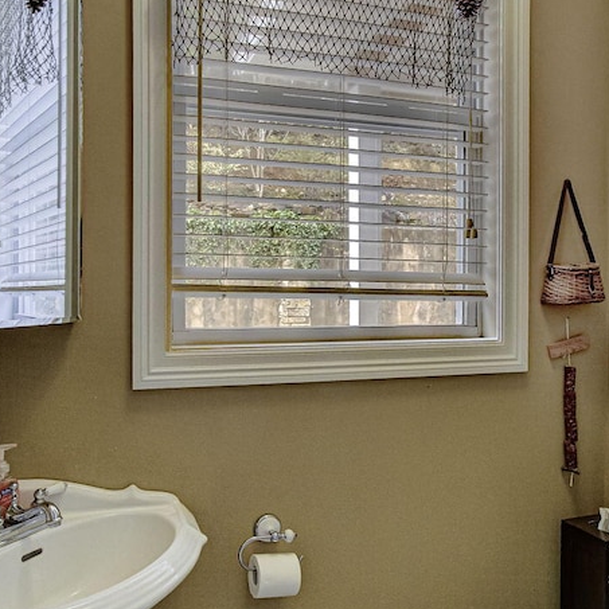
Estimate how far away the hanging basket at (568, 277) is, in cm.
181.8
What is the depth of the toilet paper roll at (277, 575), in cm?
149.4
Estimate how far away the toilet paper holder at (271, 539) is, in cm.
156.9
